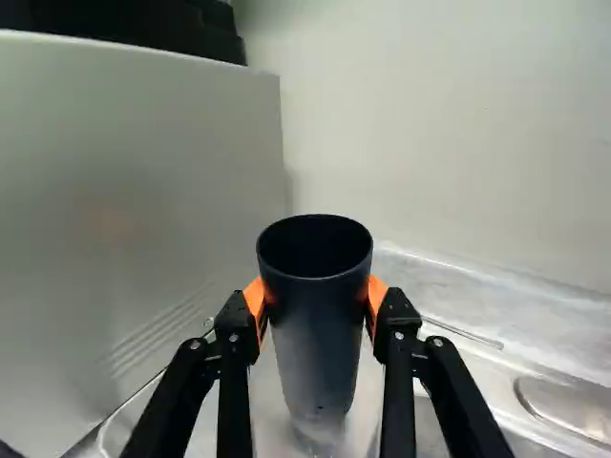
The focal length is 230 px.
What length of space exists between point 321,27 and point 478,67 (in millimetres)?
204

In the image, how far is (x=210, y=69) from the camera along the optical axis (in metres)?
0.211

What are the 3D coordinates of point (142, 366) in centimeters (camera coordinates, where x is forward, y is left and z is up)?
(22.7, 17.2, -12.9)

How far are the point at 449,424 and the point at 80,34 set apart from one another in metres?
0.319

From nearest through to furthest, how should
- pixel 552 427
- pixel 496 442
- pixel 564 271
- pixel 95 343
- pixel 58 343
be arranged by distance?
pixel 496 442 → pixel 58 343 → pixel 95 343 → pixel 552 427 → pixel 564 271

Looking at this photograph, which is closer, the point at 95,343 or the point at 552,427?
the point at 95,343

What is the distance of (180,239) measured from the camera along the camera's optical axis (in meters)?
0.223

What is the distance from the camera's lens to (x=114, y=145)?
0.163m

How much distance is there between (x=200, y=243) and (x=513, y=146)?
0.366 meters

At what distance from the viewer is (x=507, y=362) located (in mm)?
290

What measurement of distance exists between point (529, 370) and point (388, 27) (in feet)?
1.497

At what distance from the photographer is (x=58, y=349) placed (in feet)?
0.536

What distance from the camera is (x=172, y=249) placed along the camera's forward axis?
21.8cm

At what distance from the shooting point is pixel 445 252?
34.1 centimetres

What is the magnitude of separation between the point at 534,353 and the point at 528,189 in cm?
21.8

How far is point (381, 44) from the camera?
0.917 feet

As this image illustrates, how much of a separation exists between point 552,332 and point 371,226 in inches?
10.65

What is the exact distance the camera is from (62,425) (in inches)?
6.88

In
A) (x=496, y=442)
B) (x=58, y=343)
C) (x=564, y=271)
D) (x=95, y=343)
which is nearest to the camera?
(x=496, y=442)

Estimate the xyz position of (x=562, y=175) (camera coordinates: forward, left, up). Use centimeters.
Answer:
(24.5, -27.4, 6.9)

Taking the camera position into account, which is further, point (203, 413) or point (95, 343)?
point (203, 413)

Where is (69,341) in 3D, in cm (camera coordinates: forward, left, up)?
(16.8, 18.6, -7.8)

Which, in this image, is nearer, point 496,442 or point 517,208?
point 496,442
